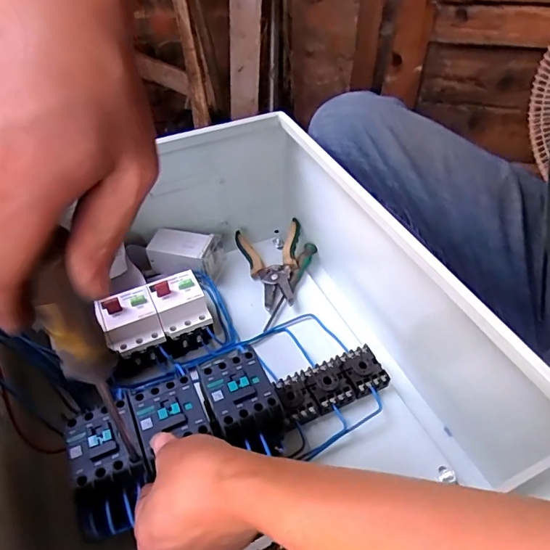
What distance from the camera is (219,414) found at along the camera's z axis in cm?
39.6

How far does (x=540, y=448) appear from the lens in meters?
0.43

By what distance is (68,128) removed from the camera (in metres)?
0.16

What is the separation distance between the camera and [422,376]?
533 millimetres

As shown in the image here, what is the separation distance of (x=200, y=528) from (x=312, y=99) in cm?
125.9

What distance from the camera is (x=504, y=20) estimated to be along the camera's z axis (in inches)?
39.02

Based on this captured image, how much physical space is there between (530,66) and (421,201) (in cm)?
77.9

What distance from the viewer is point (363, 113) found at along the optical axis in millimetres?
522

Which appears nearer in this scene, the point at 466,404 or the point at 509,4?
the point at 466,404

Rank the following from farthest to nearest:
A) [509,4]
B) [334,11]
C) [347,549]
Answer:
[334,11], [509,4], [347,549]

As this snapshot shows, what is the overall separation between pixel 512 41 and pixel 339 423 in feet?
3.22

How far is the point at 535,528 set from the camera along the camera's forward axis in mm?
176

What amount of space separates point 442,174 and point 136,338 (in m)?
0.38

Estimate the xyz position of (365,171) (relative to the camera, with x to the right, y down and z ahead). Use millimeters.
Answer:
(105, -120, 528)

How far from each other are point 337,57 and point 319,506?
1286 mm

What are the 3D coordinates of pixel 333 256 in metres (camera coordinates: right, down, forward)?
(0.085, -0.027, 0.659)

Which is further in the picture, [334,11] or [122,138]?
[334,11]

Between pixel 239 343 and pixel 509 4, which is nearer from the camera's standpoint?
pixel 239 343

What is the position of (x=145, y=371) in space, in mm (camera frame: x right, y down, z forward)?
(-149, 111, 522)

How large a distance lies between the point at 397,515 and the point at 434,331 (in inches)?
15.20

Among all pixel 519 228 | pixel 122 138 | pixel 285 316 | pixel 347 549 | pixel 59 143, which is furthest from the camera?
pixel 285 316

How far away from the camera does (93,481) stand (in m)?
0.36

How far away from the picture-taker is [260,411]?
0.40 m
